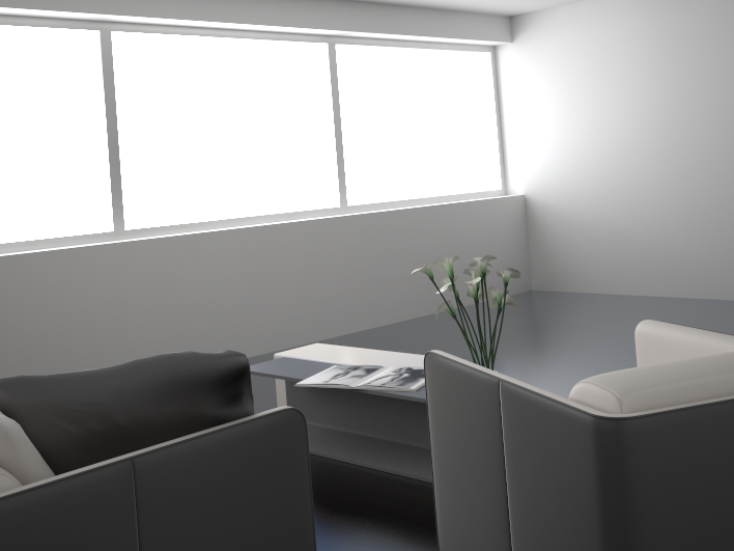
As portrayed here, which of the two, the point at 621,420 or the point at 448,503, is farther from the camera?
the point at 448,503

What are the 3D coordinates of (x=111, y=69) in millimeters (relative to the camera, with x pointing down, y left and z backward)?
(-1304, 1627, -5639)

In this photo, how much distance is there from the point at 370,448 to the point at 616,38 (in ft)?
15.9

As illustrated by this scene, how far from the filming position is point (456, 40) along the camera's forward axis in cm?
780

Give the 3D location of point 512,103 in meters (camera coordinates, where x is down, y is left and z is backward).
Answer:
(-1.58, -1.34, -8.30)

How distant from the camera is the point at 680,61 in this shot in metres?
7.12

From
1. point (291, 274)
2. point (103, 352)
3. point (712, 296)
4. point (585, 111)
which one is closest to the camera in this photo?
point (103, 352)

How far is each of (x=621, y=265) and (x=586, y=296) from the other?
15.4 inches

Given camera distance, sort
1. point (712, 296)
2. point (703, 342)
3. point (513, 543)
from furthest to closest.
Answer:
point (712, 296), point (703, 342), point (513, 543)

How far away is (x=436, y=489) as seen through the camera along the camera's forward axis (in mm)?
2705

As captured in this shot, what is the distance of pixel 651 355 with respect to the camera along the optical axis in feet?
9.32

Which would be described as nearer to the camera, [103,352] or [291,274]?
[103,352]

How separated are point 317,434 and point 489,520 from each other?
1933 millimetres

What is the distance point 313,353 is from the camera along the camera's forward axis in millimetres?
4555

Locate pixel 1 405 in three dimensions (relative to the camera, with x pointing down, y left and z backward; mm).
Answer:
(275, 782, -1976)

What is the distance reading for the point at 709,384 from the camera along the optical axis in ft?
6.51

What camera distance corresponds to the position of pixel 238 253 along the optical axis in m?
6.15

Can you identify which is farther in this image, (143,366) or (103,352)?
(103,352)

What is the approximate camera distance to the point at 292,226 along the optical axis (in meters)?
6.46

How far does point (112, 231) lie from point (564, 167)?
411cm

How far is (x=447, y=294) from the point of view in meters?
7.63

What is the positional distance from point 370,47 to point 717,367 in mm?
5718

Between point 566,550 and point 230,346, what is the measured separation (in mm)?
4291
